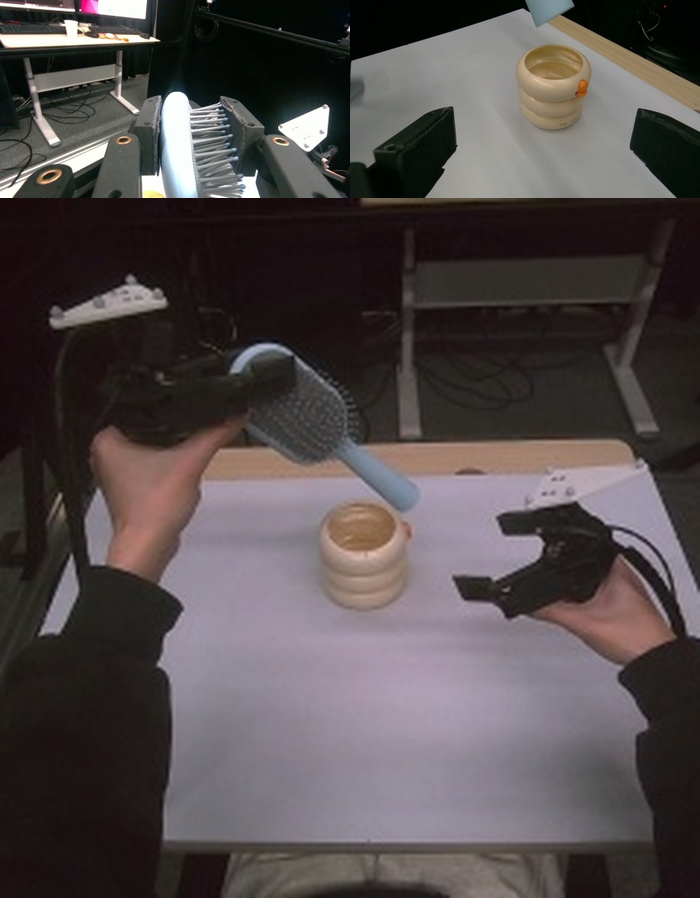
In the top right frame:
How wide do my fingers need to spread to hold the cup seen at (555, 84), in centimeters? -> 8.8 centimeters
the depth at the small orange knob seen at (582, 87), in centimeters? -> 21.8 centimeters
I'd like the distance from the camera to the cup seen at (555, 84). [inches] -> 8.5 inches
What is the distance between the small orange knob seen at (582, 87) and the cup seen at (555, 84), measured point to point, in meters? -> 0.034 meters
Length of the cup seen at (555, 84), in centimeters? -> 12.6 centimeters
